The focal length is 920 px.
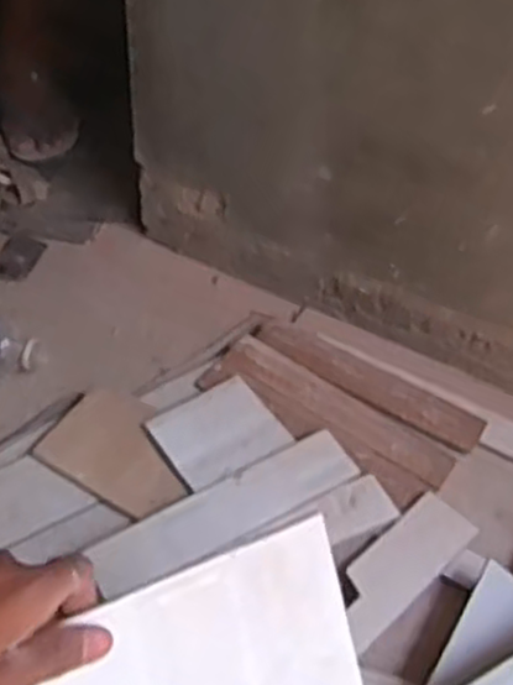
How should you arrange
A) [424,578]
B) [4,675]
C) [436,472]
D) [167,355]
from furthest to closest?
1. [167,355]
2. [436,472]
3. [424,578]
4. [4,675]

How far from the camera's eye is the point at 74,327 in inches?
39.67

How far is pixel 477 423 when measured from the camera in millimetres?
921

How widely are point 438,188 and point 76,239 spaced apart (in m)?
0.473

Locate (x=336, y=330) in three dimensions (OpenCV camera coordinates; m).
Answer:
(0.087, -0.016, 1.000)

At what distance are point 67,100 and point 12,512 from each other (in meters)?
0.642

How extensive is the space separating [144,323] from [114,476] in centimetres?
22.2

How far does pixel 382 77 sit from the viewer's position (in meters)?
0.801

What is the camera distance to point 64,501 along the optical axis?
82.4 cm

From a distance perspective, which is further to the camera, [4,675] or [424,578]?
[424,578]

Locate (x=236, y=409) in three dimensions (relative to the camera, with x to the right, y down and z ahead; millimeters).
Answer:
(-19, 62, 903)

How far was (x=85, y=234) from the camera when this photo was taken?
1120mm

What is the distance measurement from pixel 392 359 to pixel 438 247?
138 millimetres

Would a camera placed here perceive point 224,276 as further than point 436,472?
Yes

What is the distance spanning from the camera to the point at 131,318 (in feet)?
3.357

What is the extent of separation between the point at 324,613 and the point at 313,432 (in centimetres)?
32.4

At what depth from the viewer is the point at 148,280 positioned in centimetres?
106.8

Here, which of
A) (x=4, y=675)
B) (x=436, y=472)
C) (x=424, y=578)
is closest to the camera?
(x=4, y=675)

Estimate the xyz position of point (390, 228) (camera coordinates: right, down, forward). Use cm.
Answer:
(13.3, -11.6, 90.6)

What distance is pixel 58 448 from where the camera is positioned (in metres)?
0.865

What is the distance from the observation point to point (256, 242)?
102.0 centimetres

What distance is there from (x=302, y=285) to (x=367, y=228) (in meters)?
0.128
